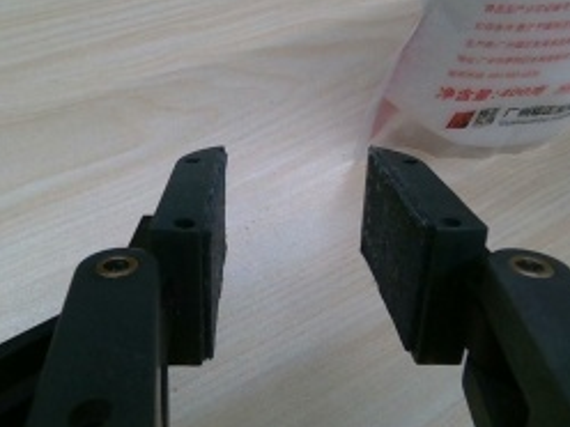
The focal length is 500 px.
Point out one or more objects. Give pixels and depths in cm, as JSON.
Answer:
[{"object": "pouch", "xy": [548, 19], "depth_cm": 13.8}]

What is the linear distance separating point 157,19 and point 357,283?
0.475ft

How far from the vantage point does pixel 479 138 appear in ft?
0.602

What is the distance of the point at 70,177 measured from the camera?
6.56 inches

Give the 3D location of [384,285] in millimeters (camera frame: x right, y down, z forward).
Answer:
(19, 14, 99)

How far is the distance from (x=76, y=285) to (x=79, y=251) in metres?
0.091

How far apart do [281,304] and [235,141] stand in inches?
2.56

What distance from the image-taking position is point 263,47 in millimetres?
214

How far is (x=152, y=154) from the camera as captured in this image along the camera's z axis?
0.578 feet

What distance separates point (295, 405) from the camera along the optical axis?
139mm

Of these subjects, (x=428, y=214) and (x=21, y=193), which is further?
(x=21, y=193)

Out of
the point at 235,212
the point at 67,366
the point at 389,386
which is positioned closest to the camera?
the point at 67,366

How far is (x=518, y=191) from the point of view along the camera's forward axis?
190 millimetres

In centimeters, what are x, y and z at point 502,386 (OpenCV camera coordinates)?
(3.1, 2.5, 7.3)

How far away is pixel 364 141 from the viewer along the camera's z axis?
0.634 ft

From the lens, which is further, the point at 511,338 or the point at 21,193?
the point at 21,193

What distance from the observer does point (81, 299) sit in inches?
2.64

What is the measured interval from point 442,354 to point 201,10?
0.623 feet
